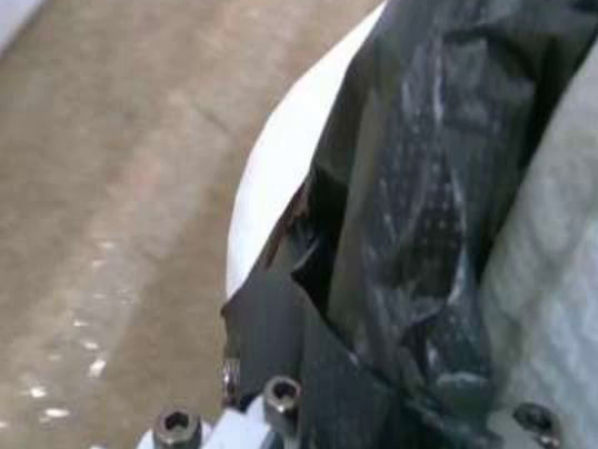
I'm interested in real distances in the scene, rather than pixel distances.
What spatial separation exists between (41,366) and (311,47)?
13.70 inches

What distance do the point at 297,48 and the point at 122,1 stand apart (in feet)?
0.583

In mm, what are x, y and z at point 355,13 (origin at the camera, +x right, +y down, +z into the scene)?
(59, -171, 605)

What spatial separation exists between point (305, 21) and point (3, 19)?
0.290 m

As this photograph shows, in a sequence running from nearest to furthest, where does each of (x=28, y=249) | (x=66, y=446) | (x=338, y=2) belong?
(x=66, y=446) < (x=28, y=249) < (x=338, y=2)

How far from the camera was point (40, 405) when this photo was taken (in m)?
0.385

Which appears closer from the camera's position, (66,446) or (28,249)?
(66,446)

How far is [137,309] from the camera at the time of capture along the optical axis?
42.7 cm

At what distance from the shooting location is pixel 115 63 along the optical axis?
50.7cm

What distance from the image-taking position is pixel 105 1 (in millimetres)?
531

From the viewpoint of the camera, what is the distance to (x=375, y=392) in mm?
82

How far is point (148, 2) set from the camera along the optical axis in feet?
1.781

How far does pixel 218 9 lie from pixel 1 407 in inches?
13.74

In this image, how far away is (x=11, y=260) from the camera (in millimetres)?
420

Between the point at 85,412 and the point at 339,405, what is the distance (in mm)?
357

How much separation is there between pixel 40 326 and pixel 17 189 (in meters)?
0.096

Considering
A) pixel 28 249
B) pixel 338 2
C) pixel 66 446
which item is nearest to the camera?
pixel 66 446

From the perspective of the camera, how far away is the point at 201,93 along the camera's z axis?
51.7 cm

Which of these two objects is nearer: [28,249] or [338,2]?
[28,249]

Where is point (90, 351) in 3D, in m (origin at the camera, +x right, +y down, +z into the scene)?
(-0.162, 0.074, 0.407)

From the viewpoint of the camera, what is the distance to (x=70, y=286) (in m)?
0.422

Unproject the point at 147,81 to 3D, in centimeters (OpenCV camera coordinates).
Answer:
(-14.4, -10.0, 50.8)
